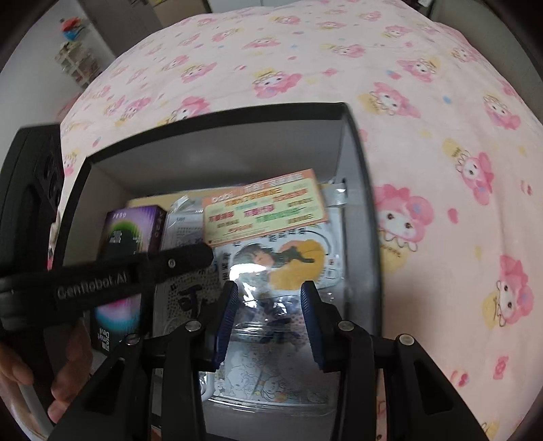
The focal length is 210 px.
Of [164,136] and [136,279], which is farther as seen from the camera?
[164,136]

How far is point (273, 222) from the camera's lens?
16.7cm

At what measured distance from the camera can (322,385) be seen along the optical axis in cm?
12.5

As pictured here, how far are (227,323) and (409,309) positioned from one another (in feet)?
0.55

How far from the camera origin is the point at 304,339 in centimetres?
14.2

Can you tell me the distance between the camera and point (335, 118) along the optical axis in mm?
143

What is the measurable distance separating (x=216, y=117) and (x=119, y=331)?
0.24 m

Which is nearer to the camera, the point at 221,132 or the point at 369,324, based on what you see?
the point at 369,324

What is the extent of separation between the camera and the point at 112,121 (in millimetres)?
359

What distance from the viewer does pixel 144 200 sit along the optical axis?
24.0 cm

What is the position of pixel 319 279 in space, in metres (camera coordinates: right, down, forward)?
(0.038, 0.036, 0.155)

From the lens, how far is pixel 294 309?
152 millimetres

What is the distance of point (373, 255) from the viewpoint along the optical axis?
0.320ft

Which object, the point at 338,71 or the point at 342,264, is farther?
the point at 338,71

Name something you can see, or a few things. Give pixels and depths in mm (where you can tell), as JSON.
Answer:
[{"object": "sticker sheets", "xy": [272, 373], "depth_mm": 135}, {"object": "orange card", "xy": [265, 210], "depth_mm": 171}, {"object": "white shelf", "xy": [75, 58]}, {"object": "pink cartoon-print bedsheet", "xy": [424, 136], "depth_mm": 203}]

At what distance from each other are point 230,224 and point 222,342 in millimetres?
111

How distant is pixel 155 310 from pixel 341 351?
0.18 m

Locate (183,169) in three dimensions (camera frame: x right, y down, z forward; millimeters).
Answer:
(-98, -70, 216)
